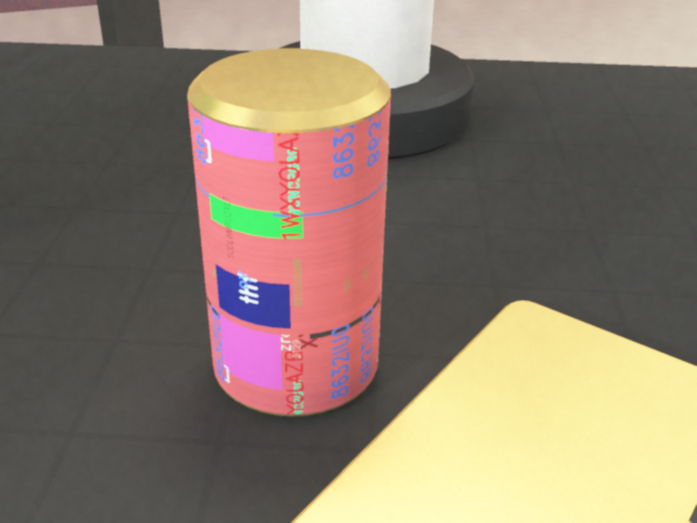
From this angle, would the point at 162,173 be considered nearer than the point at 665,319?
No

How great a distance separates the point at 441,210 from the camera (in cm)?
44.2

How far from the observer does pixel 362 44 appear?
0.479 metres

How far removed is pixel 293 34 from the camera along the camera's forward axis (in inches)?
128.70

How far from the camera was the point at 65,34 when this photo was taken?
3.220 meters

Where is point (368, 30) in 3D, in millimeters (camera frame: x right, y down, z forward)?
(12, -134, 475)

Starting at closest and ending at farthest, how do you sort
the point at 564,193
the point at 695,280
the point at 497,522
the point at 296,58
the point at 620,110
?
the point at 497,522 < the point at 296,58 < the point at 695,280 < the point at 564,193 < the point at 620,110

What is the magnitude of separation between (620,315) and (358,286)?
0.145 metres

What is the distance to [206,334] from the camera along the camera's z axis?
13.68 inches

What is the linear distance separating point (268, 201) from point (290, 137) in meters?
0.023

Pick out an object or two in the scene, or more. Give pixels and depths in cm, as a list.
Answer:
- can [292, 224]: 25.7 cm

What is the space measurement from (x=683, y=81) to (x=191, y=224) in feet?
1.322

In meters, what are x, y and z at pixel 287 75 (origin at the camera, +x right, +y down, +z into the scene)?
(-0.020, -0.061, 0.266)

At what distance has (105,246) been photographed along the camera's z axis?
15.96 inches

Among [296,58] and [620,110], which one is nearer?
[296,58]

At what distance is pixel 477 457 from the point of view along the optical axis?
275mm

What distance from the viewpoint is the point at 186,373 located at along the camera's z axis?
326 mm

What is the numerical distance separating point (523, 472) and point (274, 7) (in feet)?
11.627
